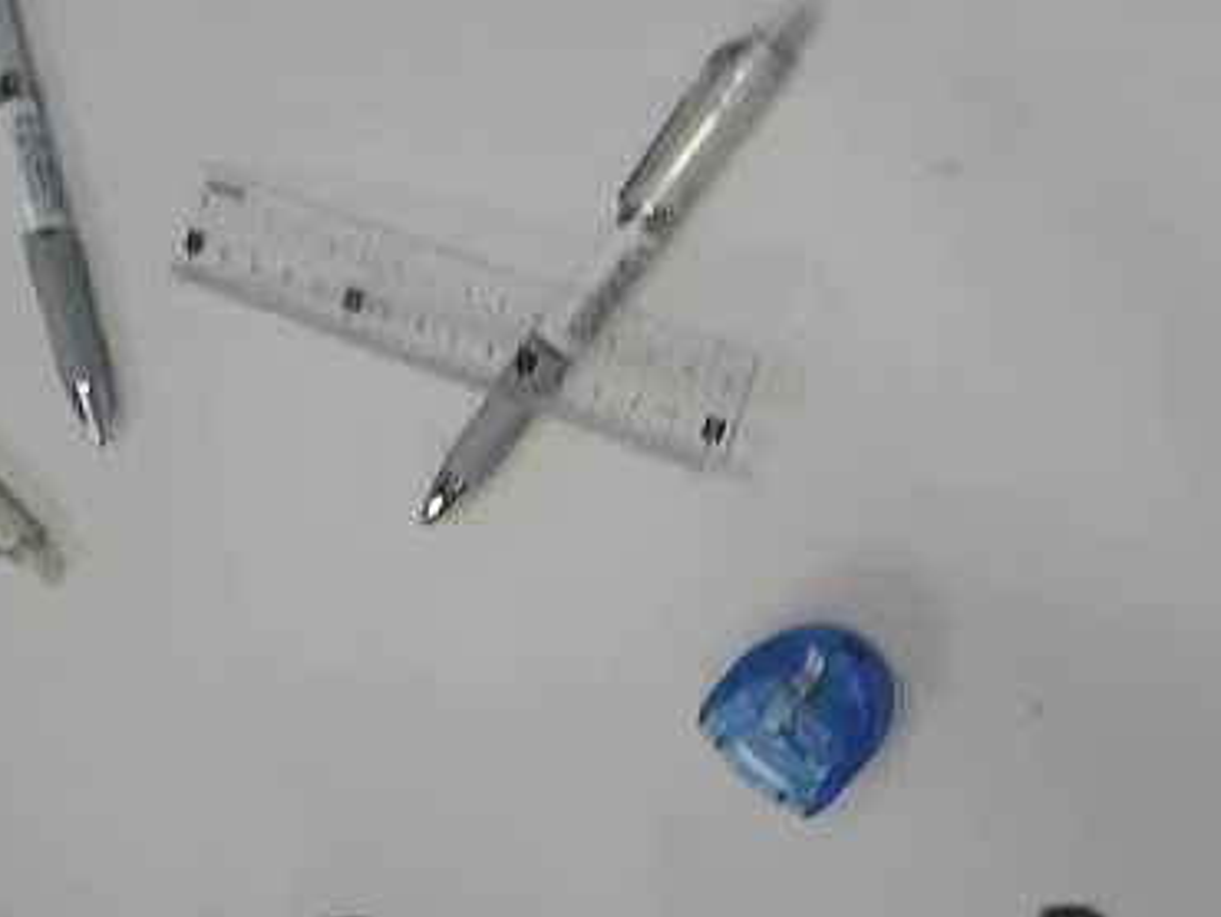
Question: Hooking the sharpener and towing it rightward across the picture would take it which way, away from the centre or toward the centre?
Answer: away from the centre

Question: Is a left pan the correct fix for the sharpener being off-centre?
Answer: no

